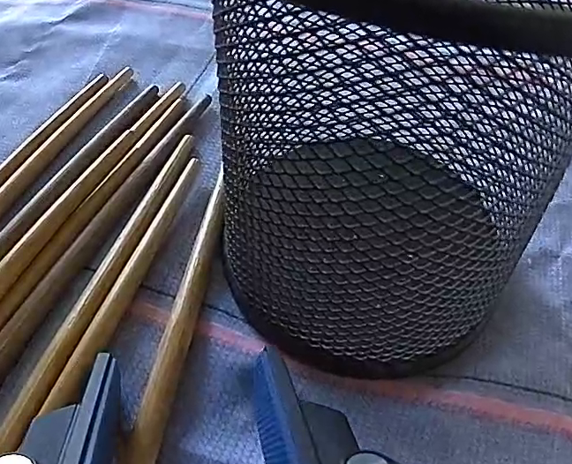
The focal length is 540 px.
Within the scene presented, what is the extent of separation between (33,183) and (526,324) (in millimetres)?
160

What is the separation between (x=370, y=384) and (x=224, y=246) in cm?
5.4

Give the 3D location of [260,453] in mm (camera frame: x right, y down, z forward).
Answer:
(-4, 50, 115)

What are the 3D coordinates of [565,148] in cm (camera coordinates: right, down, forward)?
(5.1, -1.5, 8.8)

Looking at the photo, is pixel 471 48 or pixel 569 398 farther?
pixel 569 398

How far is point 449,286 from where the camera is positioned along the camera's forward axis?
0.362 ft

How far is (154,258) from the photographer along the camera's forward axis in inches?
5.96

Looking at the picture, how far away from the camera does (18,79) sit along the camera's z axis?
205mm

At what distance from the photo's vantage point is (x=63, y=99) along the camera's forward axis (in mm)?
198

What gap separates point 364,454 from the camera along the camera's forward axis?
0.274 ft

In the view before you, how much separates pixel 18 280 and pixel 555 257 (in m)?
0.162

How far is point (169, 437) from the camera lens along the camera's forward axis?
4.64 inches

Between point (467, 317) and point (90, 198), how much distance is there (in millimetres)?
114

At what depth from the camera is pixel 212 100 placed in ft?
0.651

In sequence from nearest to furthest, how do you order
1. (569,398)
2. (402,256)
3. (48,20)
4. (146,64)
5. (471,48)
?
(471,48), (402,256), (569,398), (146,64), (48,20)

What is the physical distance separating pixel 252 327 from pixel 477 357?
0.061 m

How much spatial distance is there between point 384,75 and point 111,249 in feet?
0.348

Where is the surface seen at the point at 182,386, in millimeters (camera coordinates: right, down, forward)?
(-24, 38, 127)

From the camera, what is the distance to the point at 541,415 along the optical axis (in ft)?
0.406

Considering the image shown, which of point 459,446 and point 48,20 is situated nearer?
point 459,446

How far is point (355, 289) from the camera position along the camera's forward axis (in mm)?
112

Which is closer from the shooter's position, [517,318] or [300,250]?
[300,250]

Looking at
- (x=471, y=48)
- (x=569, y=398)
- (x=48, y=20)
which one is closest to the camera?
(x=471, y=48)
